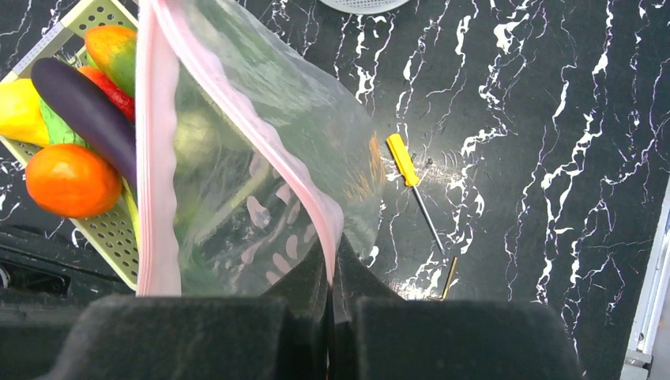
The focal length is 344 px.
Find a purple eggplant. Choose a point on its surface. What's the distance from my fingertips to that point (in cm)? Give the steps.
Where the fingertips would meet: pixel (317, 234), depth ≈ 14.9 cm
Purple eggplant: pixel (84, 111), depth ≈ 33.1 cm
Ahead = object depth − fingertip depth = 33.1 − 14.9 = 18.2 cm
Right of the fingertips ≈ -23.8 cm
Down from the fingertips ≈ -9.8 cm
Straight-line distance = √(ahead² + right² + down²) = √(18.2² + (-23.8)² + (-9.8)²) = 31.5 cm
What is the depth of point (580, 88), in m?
0.428
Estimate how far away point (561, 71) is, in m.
0.430
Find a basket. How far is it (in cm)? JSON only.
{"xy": [118, 238], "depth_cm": 39.0}
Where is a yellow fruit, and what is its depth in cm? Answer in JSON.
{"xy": [20, 111], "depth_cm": 36.4}
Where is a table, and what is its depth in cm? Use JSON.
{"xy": [537, 118], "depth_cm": 43.1}
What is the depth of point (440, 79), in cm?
44.1
